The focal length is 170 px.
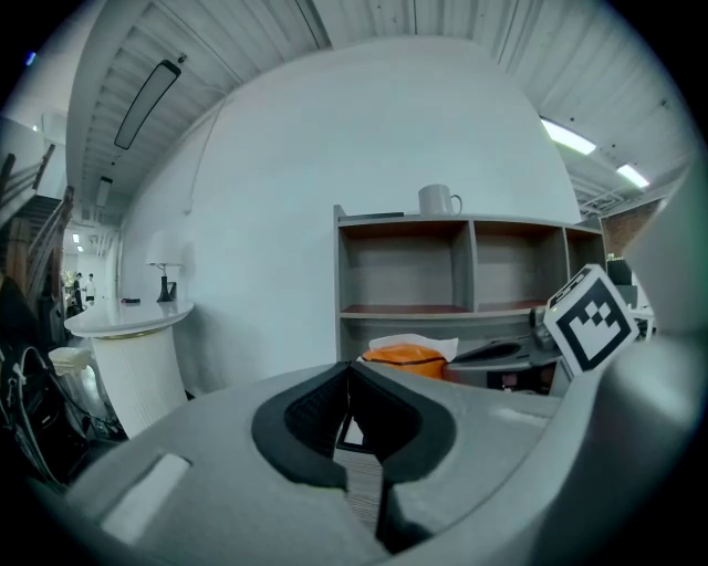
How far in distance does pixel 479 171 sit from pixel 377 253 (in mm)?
433

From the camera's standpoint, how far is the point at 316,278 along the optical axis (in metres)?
0.53

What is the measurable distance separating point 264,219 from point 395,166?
50.3 centimetres

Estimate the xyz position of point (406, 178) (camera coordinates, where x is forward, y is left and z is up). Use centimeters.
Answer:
(45.7, -16.7, 31.9)

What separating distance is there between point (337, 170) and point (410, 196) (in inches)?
10.28

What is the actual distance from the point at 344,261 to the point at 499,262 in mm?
460

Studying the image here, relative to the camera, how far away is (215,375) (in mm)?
676

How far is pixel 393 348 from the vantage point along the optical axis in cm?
18.1

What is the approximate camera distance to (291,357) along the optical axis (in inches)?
21.90

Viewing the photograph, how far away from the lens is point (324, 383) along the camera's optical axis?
80mm

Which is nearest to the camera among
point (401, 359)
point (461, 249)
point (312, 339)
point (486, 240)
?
point (401, 359)

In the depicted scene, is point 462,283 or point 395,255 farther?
point 395,255

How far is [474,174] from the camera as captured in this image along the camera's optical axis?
40.4cm

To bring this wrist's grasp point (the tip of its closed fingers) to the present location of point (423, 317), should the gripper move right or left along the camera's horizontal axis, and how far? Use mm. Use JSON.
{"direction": "right", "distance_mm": 145}

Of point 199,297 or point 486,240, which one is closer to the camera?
point 486,240

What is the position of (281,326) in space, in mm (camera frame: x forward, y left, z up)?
(563, 255, -164)

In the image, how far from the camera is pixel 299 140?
547 millimetres

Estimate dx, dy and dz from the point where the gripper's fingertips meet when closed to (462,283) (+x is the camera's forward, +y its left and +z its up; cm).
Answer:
(25.9, -26.4, 4.7)

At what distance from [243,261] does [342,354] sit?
530 millimetres

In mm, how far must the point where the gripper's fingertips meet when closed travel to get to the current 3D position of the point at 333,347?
446

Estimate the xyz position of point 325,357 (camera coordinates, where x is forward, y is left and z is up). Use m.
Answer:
(0.525, 0.089, -0.256)

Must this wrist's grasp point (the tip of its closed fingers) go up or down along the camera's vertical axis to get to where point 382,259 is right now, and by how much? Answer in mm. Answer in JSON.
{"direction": "up", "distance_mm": 119}

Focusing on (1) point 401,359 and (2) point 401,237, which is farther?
(2) point 401,237

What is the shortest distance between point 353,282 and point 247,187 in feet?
2.07

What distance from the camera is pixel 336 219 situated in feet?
1.25

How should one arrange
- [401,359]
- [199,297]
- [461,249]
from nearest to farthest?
[401,359]
[461,249]
[199,297]

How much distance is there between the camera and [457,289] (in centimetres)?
40.2
